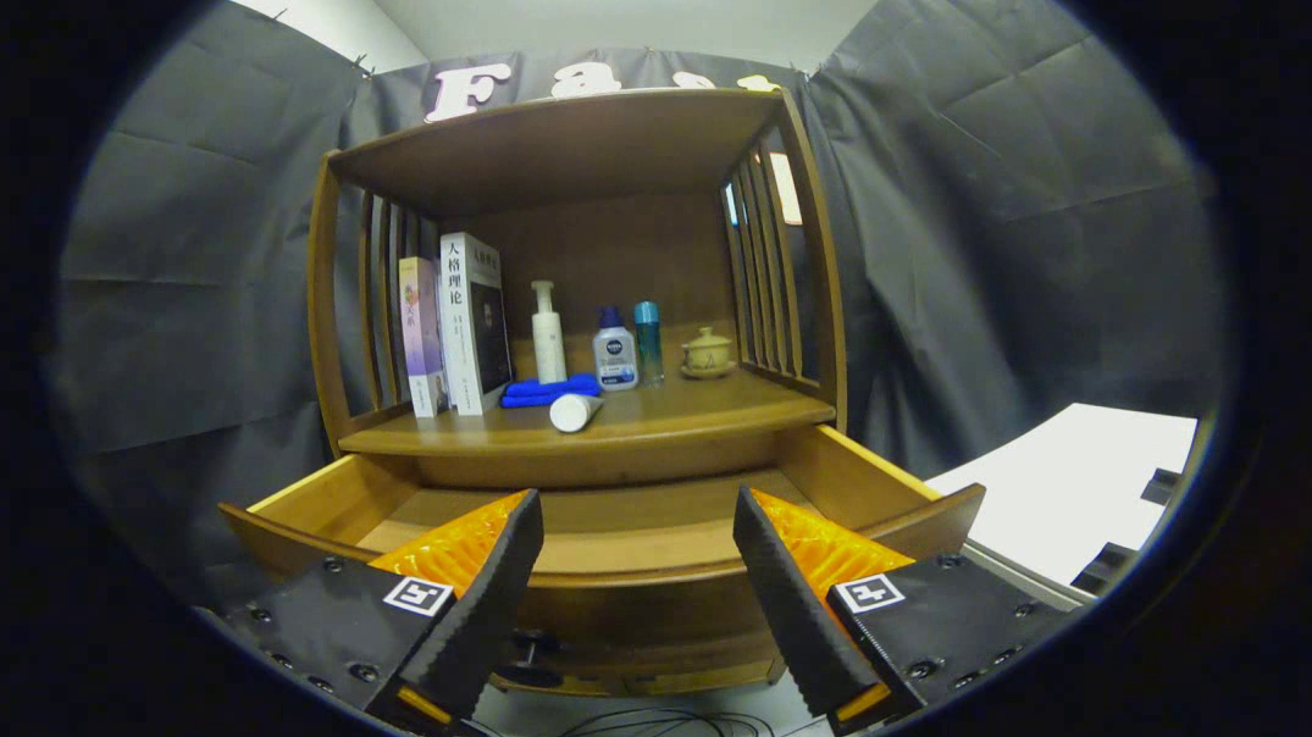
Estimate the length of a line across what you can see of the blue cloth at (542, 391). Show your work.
Real span: about 13.2 cm
Edge pixels: (503, 396), (599, 385)
Apparent span = sqrt((599 - 503)^2 + (396 - 385)^2) = 97 px
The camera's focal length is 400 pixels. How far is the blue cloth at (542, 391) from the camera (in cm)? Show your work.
Distance from the camera = focal length * real span / apparent span = 400 * 13.2 / 97 = 54.4 cm
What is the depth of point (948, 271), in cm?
82.0
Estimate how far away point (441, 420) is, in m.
0.443
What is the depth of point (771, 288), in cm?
49.2
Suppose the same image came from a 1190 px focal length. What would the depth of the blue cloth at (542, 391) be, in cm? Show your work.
Distance from the camera = focal length * real span / apparent span = 1190 * 13.2 / 97 = 161.9 cm
